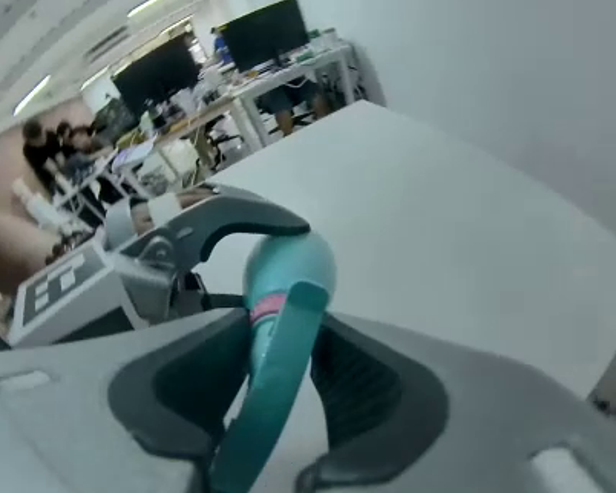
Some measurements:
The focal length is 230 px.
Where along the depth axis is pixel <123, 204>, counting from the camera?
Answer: 137 mm
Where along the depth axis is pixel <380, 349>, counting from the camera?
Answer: 80 mm
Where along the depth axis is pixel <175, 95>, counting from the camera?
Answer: 1177 mm
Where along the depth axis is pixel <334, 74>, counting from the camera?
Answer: 1401 mm
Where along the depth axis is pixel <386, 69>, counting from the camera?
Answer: 1200 mm
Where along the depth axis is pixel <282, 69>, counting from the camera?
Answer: 1223 mm
